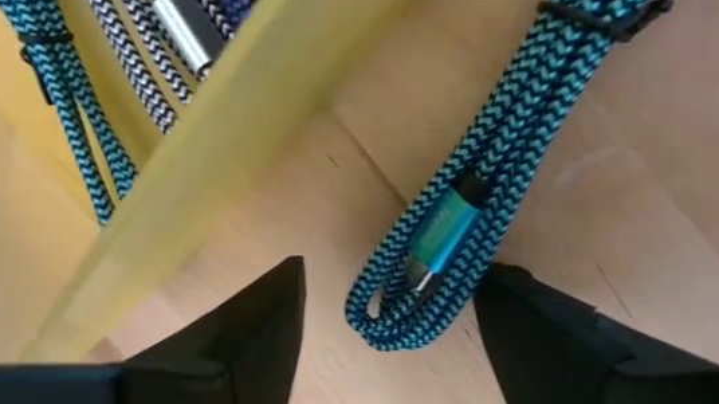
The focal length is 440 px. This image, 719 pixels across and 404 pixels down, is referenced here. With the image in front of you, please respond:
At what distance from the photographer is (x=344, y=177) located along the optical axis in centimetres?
9.7

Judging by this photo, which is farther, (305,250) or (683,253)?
(305,250)

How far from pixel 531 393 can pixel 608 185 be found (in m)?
0.042

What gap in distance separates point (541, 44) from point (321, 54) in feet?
0.132

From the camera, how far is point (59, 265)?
0.477 ft

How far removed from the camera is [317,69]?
83 millimetres

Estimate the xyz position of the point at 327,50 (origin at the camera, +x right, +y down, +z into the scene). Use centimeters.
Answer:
(-0.6, -2.8, 8.1)

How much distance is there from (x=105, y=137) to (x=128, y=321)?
0.208ft

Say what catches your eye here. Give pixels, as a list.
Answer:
- teal cable (466, 208)

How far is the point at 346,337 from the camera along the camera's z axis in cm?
11.6

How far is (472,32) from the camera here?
81 millimetres

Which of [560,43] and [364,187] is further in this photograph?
[364,187]

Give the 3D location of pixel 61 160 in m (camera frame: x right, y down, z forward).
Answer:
(-0.090, -0.013, 0.128)

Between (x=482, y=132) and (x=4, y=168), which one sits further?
(x=4, y=168)

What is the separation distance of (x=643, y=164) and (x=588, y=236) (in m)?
0.017

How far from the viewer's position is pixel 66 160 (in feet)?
0.420

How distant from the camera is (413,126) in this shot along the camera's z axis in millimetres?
88

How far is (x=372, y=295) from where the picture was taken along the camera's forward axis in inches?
3.83
